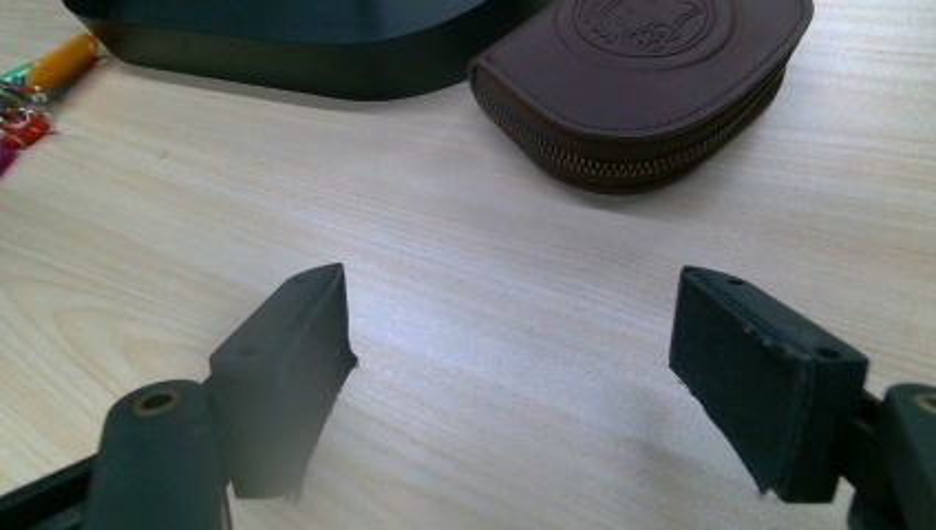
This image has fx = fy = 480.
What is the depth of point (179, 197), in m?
0.206
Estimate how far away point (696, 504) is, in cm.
11.6
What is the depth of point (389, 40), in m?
0.188
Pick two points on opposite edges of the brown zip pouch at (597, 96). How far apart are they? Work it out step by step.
Actual size ~ 10.4 cm
Edge pixels: (475, 96), (773, 96)
Size in the image = 773 - 475 = 298 px
